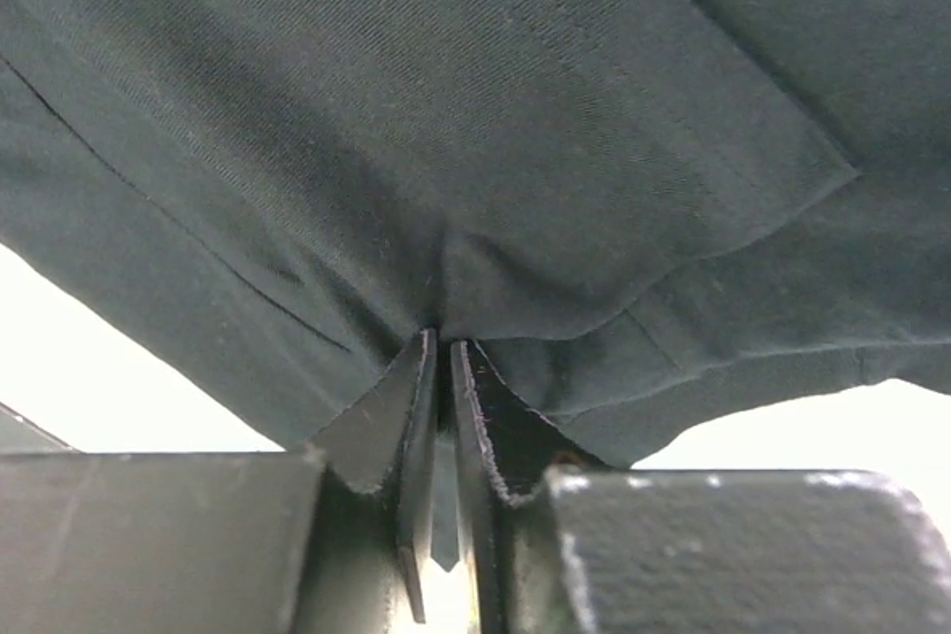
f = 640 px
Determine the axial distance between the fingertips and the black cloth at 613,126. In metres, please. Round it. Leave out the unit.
0.01
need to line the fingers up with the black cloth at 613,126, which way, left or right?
right
